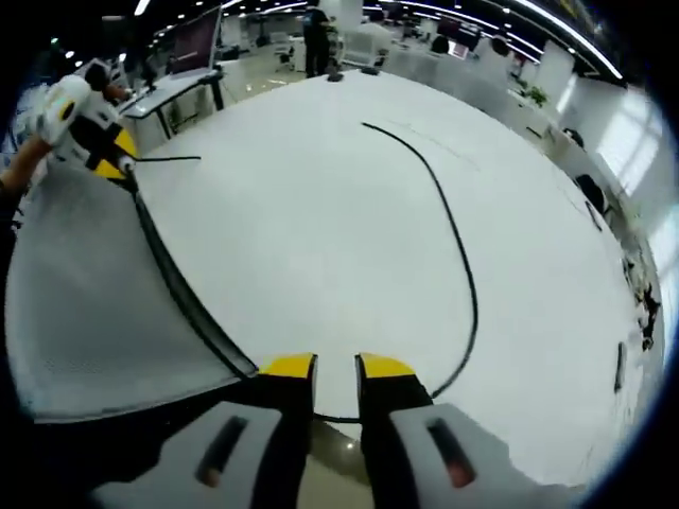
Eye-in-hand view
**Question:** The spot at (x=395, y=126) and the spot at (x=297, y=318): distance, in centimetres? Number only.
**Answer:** 49.7

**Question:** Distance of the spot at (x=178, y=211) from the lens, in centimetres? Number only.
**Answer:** 31.3

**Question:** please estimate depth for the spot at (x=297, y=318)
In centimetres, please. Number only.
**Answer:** 23.9

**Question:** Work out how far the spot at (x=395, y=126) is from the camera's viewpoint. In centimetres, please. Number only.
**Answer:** 48.0

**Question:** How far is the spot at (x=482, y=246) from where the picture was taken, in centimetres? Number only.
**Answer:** 30.7

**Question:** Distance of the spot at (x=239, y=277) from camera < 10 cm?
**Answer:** no

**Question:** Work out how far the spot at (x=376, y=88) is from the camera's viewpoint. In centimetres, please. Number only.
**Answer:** 65.3

